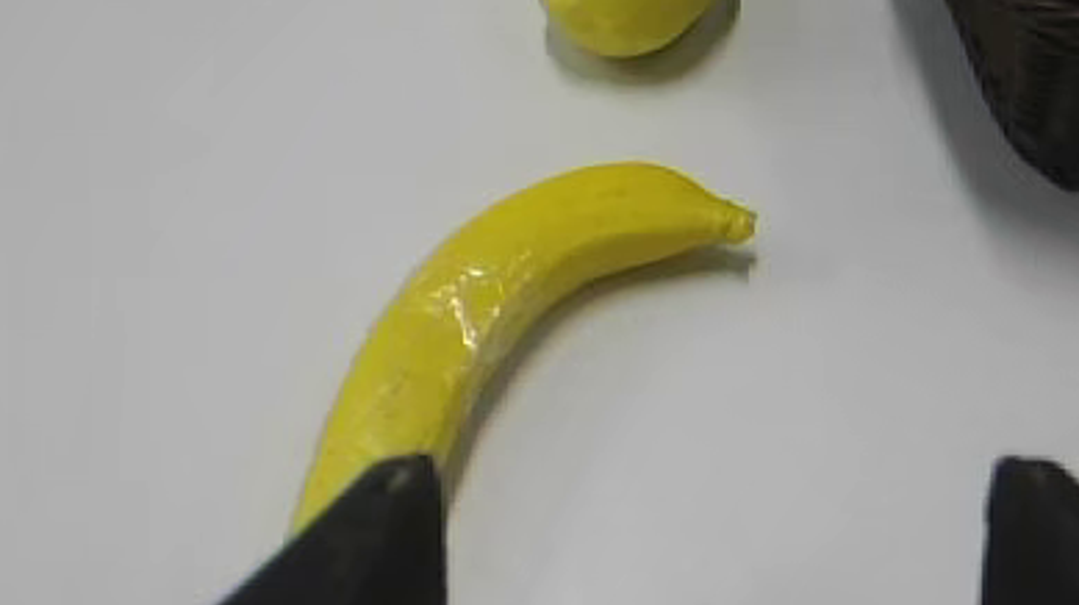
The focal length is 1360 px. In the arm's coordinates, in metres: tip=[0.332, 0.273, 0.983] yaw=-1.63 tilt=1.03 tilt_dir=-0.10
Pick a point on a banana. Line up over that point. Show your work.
Banana: at (503, 312)
Going straight down, the gripper lands: below the picture
Gap right in the picture ≈ -0.042 m
Gap up in the picture ≈ 0.165 m
Picture right, in the arm's axes = (cos(yaw), sin(yaw)) = (cos(-1.63), sin(-1.63)) = (-0.059, -0.998)
Picture up, in the arm's axes = (-sin(yaw), cos(yaw)) = (0.998, -0.059)
Move = gap right * picture right + gap up * picture up = -0.042 * (-0.059, -0.998) + 0.165 * (0.998, -0.059) = (0.167, 0.032) m
New position = tip + move = (0.332, 0.273) + (0.167, 0.032) = (0.499, 0.305) m
Length of the move = sqrt(0.167^2 + 0.032^2) = 0.170 m
Lined up to begin with (within 0.02 m)? 0.170 >= 0.02, so no
